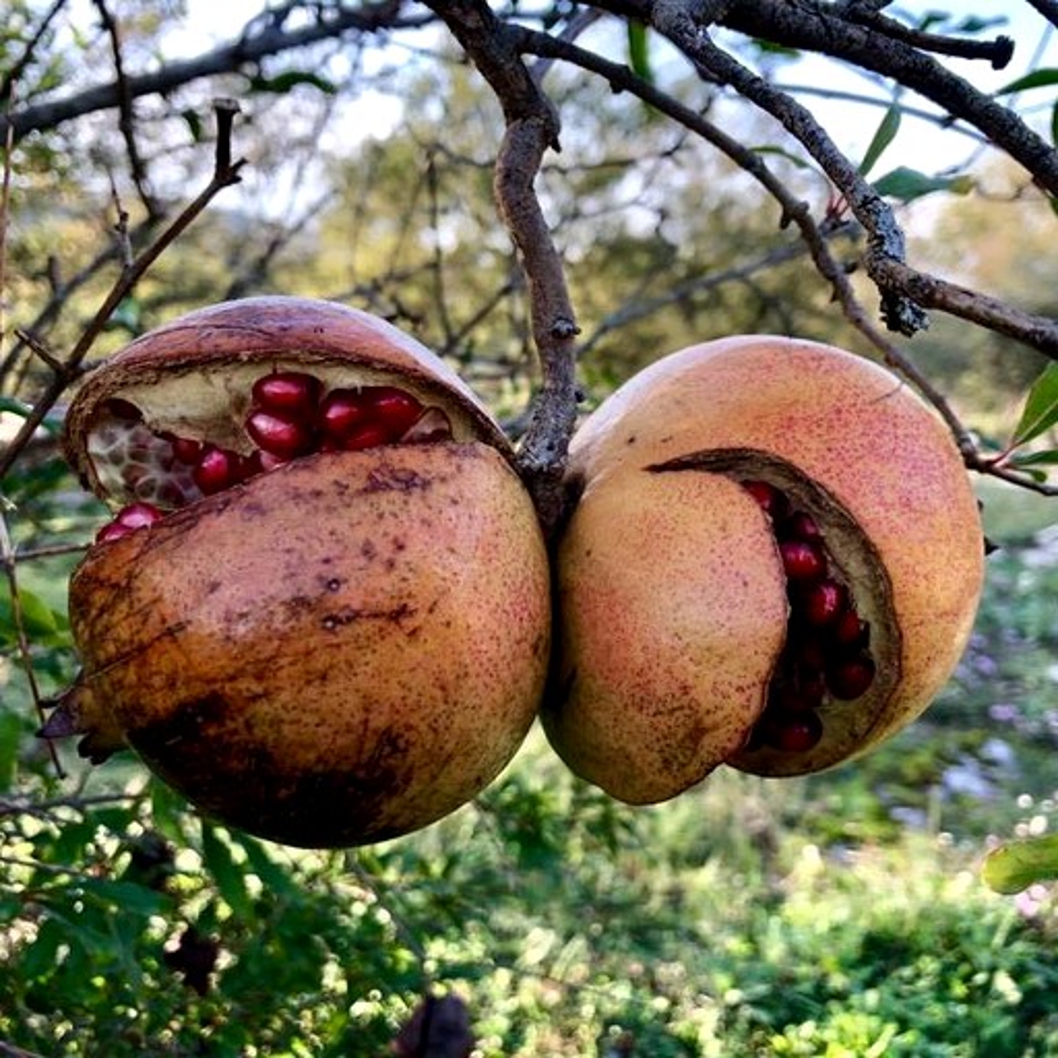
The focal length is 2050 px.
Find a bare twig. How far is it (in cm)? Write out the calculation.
Position in the image: (823, 253)
Edge pixels: (525, 29), (1050, 488)
Size in the image = √((1050 - 525)² + (488 - 29)²) = 697 px
Real size ≈ 13.5 cm
Depth = focal length × real size / size in the image = 2050 × 13.5 / 697 = 39.7 cm
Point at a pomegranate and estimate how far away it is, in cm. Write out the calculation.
Position in the image: (302, 575)
Edge pixels: (207, 310), (393, 835)
Size in the image = √((393 - 207)² + (835 - 310)²) = 557 px
Real size ≈ 8.7 cm
Depth = focal length × real size / size in the image = 2050 × 8.7 / 557 = 32.0 cm
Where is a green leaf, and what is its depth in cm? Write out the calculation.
Position in the image: (920, 184)
Edge pixels: (875, 184), (972, 184)
Size in the image = 972 - 875 = 97 px
Real size ≈ 2.0 cm
Depth = focal length × real size / size in the image = 2050 × 2.0 / 97 = 42.3 cm
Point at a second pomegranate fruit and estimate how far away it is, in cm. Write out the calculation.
Position in the image: (755, 569)
Edge pixels: (598, 784), (891, 375)
Size in the image = √((891 - 598)² + (784 - 375)²) = 503 px
Real size ≈ 8.6 cm
Depth = focal length × real size / size in the image = 2050 × 8.6 / 503 = 35.0 cm
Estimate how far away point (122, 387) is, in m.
0.346
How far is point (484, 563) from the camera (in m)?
0.322
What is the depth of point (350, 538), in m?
0.311
